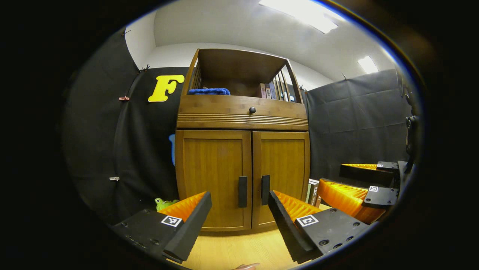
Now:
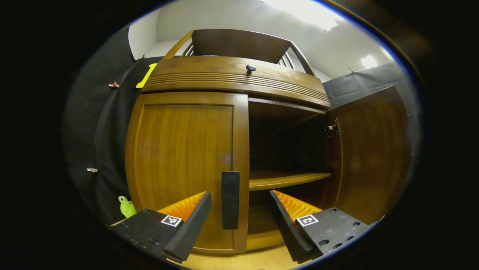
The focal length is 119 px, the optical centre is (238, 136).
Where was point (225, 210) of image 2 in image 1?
[240, 195]
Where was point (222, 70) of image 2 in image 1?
[233, 112]
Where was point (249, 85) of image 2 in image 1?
[252, 123]
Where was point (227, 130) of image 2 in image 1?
[239, 154]
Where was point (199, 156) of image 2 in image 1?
[225, 168]
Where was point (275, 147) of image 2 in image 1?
hidden
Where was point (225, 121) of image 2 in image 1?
[238, 149]
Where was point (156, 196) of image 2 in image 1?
[199, 193]
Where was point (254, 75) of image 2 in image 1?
[255, 114]
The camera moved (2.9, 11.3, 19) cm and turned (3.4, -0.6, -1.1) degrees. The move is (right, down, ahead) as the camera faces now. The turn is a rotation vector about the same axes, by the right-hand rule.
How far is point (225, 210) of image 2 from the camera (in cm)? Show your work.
Same point in image 1: (240, 195)
Lens distortion: too large to triangulate
Depth by eye ≈ 17.8 cm
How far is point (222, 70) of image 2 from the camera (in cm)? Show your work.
Same point in image 1: (233, 112)
Lens distortion: too large to triangulate
Depth by eye ≈ 26.7 cm
